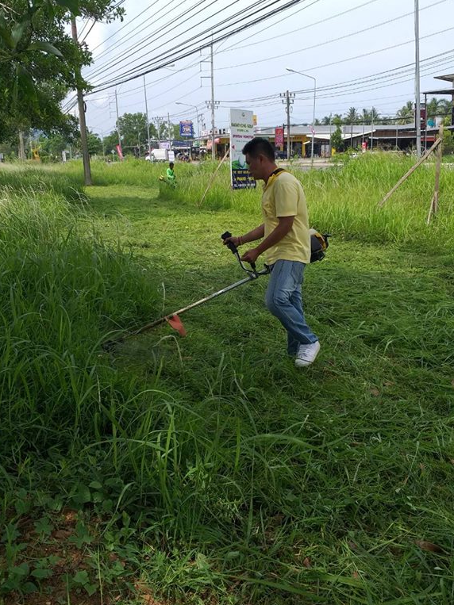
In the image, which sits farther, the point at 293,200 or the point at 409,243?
the point at 409,243

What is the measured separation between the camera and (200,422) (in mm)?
2665

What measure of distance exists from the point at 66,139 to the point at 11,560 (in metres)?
20.1

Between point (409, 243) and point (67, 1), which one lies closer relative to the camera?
point (67, 1)

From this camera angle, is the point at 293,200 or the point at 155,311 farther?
the point at 155,311

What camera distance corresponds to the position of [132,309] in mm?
4370

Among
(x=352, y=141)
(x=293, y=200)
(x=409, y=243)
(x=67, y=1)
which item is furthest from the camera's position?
(x=352, y=141)

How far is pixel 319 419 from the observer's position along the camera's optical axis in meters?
2.91

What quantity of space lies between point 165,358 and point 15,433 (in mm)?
1267

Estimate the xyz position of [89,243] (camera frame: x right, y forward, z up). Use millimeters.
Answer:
(-1337, 5021, 581)

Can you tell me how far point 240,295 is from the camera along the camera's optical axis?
533cm

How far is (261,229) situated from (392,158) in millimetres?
8870

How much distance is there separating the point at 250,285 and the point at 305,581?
4.06m

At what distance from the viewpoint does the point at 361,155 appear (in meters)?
12.2

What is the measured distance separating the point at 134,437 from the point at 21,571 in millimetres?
771

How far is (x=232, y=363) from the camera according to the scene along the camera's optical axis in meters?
3.47

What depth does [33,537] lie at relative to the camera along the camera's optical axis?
6.60 feet

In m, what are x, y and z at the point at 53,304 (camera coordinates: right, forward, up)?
(-1.12, 3.35, -0.01)

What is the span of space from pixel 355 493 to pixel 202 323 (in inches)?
93.9

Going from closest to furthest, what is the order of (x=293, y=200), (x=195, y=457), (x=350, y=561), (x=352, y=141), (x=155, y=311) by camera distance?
(x=350, y=561), (x=195, y=457), (x=293, y=200), (x=155, y=311), (x=352, y=141)

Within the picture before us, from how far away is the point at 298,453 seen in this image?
2546mm

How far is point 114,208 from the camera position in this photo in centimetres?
1316

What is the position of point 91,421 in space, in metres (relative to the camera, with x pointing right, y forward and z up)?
(-0.67, 2.60, -0.59)
